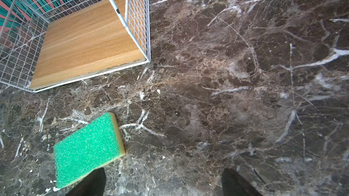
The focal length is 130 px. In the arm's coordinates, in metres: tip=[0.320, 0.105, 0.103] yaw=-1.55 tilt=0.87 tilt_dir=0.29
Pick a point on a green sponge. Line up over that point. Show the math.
Green sponge: pixel (88, 147)
Spot straight below the gripper: (182, 166)
Gap right in the picture ≈ -0.144 m
Gap up in the picture ≈ 0.027 m
Picture right, in the arm's axes = (cos(yaw), sin(yaw)) = (cos(-1.55), sin(-1.55)) = (0.021, -1.000)
Picture up, in the arm's axes = (-sin(yaw), cos(yaw)) = (1.000, 0.021)
Move = gap right × picture right + gap up × picture up = -0.144 × (0.021, -1.000) + 0.027 × (1.000, 0.021) = (0.024, 0.145) m
New position = tip + move = (0.320, 0.105) + (0.024, 0.145) = (0.344, 0.250) m
Distance to move = √(0.024² + 0.145²) = 0.147 m
Lined up to begin with (within 0.02 m)? 0.147 ≥ 0.02, so no
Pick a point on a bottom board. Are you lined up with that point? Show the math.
Bottom board: pixel (87, 41)
Spot straight below the gripper: (182, 166)
Gap right in the picture ≈ -0.192 m
Gap up in the picture ≈ 0.238 m
Picture right, in the arm's axes = (cos(yaw), sin(yaw)) = (cos(-1.55), sin(-1.55)) = (0.021, -1.000)
Picture up, in the arm's axes = (-sin(yaw), cos(yaw)) = (1.000, 0.021)
Move = gap right × picture right + gap up × picture up = -0.192 × (0.021, -1.000) + 0.238 × (1.000, 0.021) = (0.234, 0.197) m
New position = tip + move = (0.320, 0.105) + (0.234, 0.197) = (0.554, 0.302) m
Distance to move = √(0.234² + 0.197²) = 0.306 m
Lined up (within 0.02 m)? 0.306 ≥ 0.02, so no
